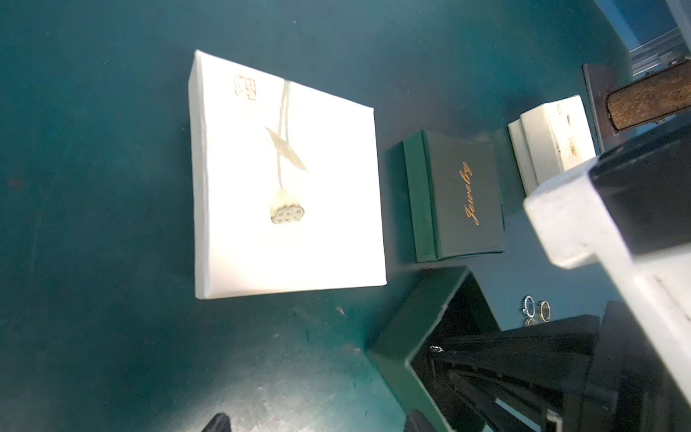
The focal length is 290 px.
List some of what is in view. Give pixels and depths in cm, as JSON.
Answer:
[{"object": "white box", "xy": [290, 174], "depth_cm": 12.3}, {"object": "lid", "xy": [464, 197], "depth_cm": 21.2}, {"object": "mat", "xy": [43, 197], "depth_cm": 10.1}]

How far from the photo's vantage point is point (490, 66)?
0.31m

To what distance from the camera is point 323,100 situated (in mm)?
140

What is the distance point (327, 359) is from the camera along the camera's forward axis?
0.517 feet

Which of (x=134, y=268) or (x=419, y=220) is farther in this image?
(x=419, y=220)

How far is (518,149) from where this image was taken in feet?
1.00

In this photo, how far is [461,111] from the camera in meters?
0.27

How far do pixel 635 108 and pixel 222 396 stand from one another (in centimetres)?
60.3

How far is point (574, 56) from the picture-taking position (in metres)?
0.44

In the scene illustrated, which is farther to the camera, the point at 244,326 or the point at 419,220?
the point at 419,220

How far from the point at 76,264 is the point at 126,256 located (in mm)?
17

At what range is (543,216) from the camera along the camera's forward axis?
0.10 metres

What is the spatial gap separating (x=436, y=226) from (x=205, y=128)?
144mm

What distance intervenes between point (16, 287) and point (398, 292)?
0.19 m

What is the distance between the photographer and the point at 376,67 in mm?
216

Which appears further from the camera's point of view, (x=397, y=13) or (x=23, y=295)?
(x=397, y=13)

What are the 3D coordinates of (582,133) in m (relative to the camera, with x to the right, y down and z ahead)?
(0.232, -0.074, 0.318)

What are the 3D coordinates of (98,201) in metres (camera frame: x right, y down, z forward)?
(-0.101, -0.005, 0.110)
